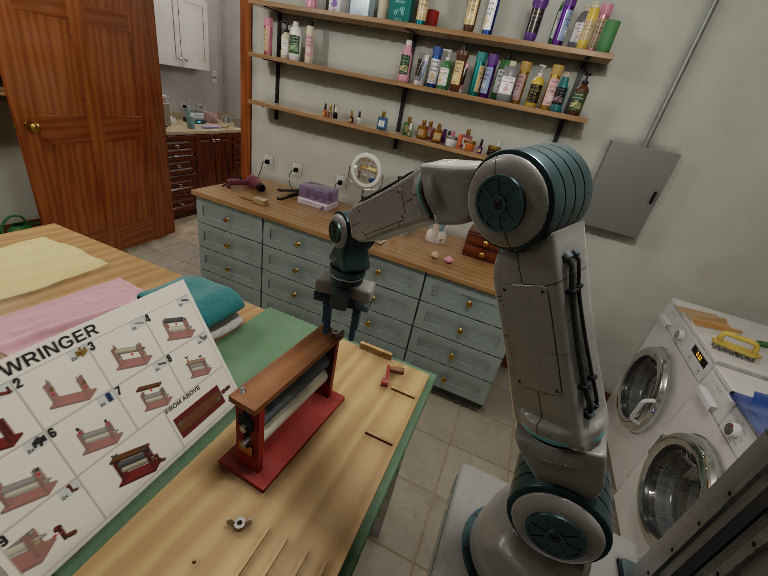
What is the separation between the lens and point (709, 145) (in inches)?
68.07

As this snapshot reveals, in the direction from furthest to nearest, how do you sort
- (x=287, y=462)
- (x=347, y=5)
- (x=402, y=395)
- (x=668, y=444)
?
(x=347, y=5) → (x=668, y=444) → (x=402, y=395) → (x=287, y=462)

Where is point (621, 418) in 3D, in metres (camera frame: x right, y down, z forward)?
(1.237, 0.679, 1.919)

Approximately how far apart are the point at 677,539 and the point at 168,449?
0.812 meters

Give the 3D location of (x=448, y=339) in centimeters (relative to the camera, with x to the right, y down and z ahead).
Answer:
(34.5, 27.6, 197.4)

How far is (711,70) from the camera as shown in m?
1.631

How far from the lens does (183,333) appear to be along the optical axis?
75.0 centimetres

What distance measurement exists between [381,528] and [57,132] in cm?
297.2

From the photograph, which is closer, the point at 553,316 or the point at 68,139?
the point at 553,316

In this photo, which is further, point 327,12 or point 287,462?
point 327,12

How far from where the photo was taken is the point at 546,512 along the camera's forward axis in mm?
422

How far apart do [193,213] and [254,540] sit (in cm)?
398.9

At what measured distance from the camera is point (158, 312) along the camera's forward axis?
711mm

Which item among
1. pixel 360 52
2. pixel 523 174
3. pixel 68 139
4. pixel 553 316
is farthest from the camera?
pixel 68 139

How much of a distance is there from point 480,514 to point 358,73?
2138 mm

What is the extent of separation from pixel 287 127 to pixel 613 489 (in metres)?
2.841

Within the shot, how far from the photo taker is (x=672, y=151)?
5.866ft

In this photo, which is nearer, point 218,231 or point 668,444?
point 668,444

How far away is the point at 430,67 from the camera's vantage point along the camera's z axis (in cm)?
196.8

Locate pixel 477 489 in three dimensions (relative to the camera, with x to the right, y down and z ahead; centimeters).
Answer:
(16.2, 35.0, 64.0)

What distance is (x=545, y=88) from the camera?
1.881 m

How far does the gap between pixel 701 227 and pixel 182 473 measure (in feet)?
7.835

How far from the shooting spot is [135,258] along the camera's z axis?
1.317m
